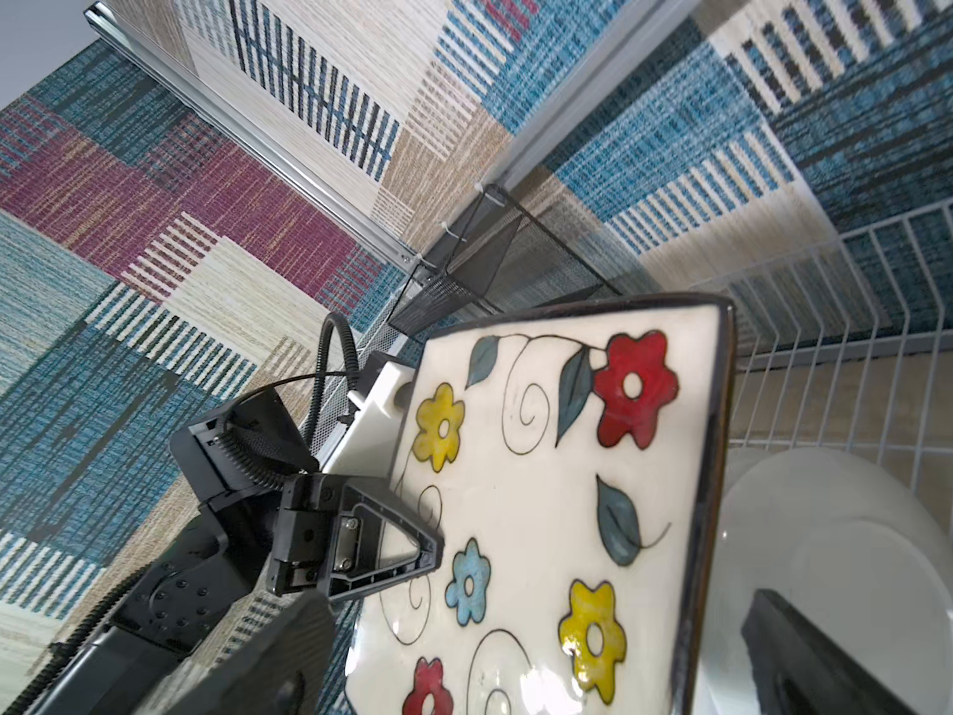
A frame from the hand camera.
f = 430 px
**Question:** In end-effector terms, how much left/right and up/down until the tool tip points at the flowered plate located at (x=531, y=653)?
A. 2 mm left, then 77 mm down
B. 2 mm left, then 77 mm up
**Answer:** A

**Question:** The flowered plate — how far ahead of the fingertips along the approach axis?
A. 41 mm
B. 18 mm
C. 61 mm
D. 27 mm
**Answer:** A

